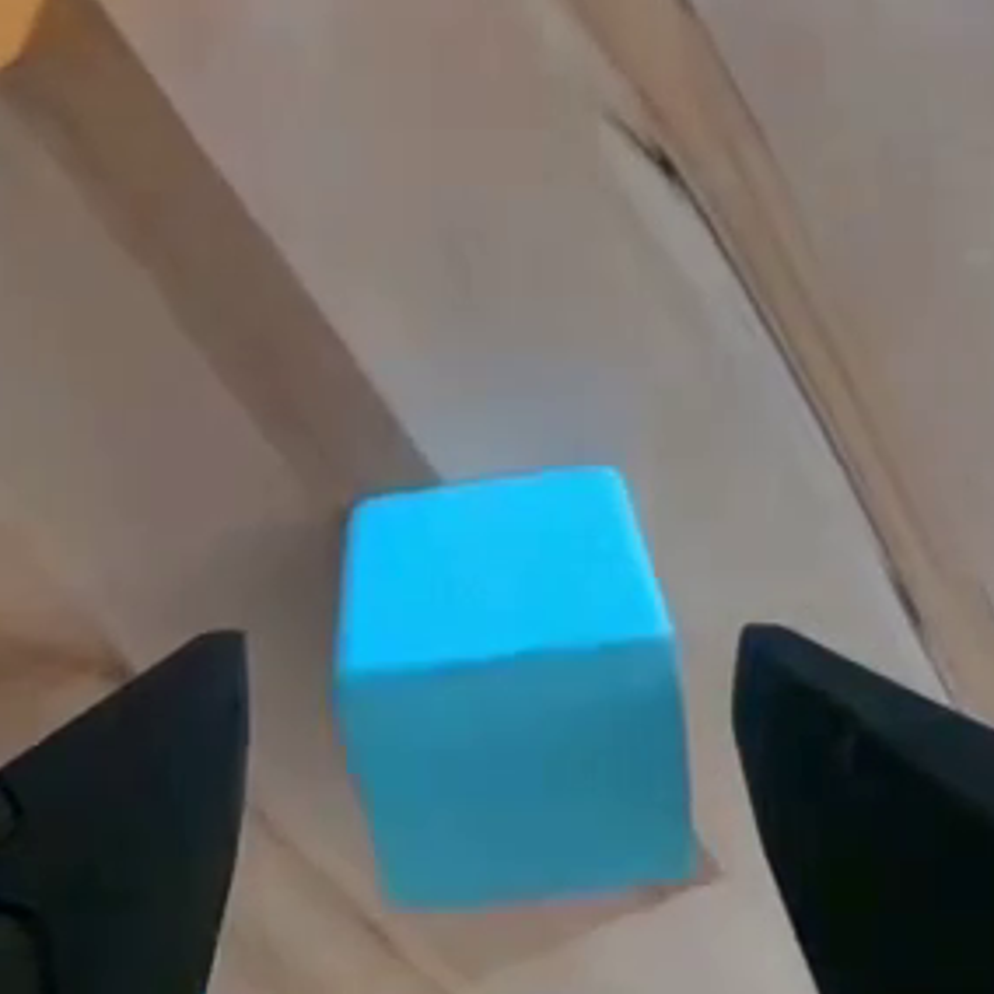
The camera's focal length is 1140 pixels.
Grasp planning: width of the small blue block @ (505, 684)?
2.9 cm
